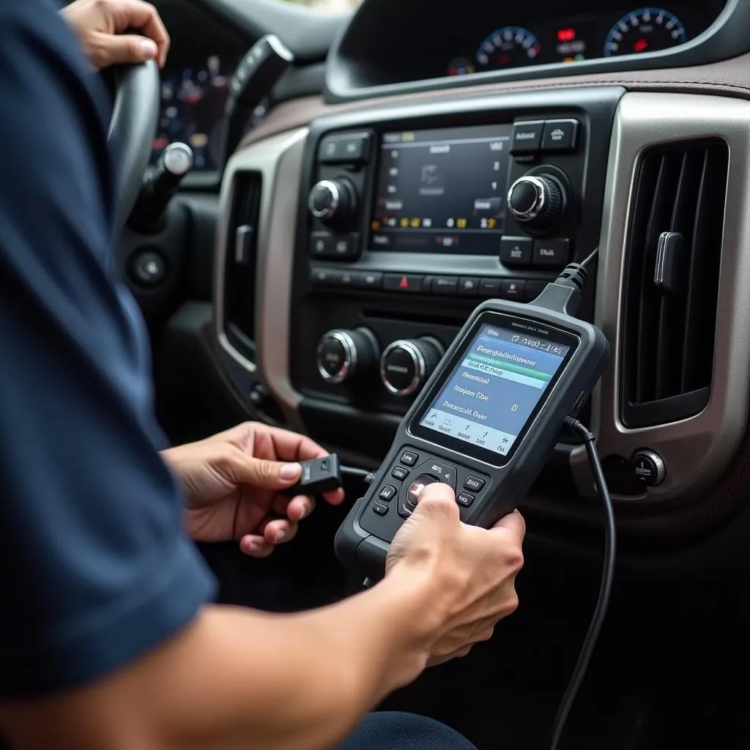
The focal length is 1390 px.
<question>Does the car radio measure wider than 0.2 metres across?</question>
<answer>yes</answer>
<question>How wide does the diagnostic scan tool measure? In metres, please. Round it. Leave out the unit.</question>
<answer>0.09</answer>
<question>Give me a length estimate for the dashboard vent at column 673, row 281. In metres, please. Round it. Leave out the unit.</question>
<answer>0.18</answer>
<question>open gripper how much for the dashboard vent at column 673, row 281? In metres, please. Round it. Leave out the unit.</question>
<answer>0.06</answer>
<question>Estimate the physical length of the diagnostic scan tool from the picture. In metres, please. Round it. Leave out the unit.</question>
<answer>0.24</answer>
